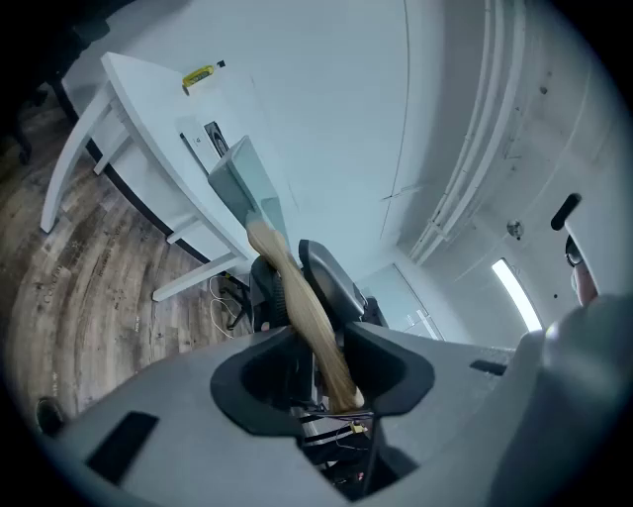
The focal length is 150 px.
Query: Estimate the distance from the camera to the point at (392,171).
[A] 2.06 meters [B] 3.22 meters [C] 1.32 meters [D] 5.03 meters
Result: C
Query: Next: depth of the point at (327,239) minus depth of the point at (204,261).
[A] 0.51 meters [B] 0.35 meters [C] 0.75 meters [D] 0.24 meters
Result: A
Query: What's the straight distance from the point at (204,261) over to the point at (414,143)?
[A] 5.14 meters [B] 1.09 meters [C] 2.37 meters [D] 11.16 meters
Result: C
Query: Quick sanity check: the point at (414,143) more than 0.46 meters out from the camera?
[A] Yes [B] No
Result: A
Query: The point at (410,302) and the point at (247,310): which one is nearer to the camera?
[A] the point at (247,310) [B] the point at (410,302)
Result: A
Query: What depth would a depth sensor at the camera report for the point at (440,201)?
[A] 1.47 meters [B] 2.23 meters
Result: A
